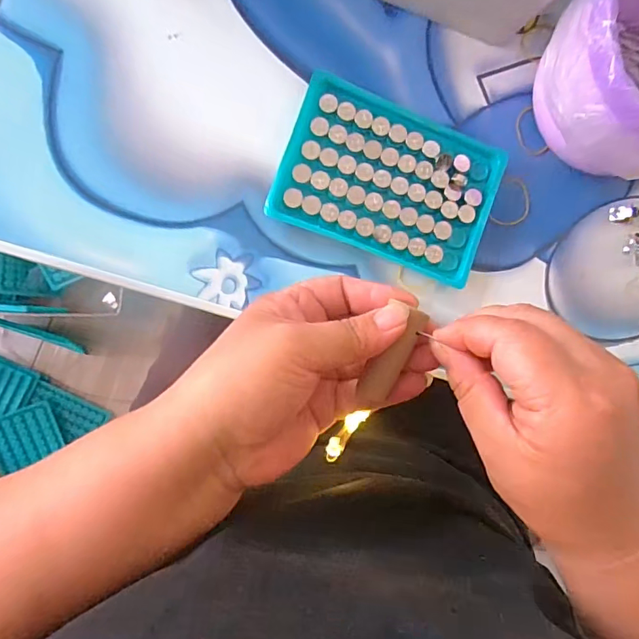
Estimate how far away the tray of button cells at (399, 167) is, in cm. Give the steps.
Edges: (287, 142), (487, 220)
True size ~ 13.3 cm
Apparent size = sqrt((487 - 287)**2 + (220 - 142)**2) = 215 px
Focal length ~ 470 px
Distance from the camera = focal length * true size / apparent size = 470 * 13.3 / 215 = 29.1 cm
